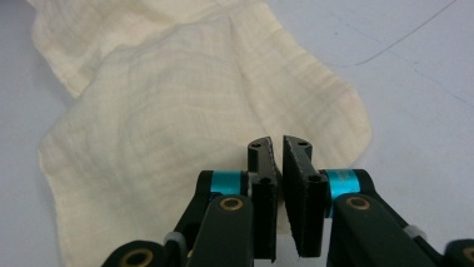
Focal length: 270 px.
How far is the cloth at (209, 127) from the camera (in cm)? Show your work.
Actual size ≈ 16.7 cm
Endpoints: (43, 138), (366, 117)
Apparent size = √((366 - 43)² + (138 - 117)²) = 324 px
Distance from the camera = focal length × actual size / apparent size = 270 × 16.7 / 324 = 13.9 cm
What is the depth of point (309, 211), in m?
0.075
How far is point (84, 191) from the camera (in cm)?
12.6
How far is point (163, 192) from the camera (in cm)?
11.0
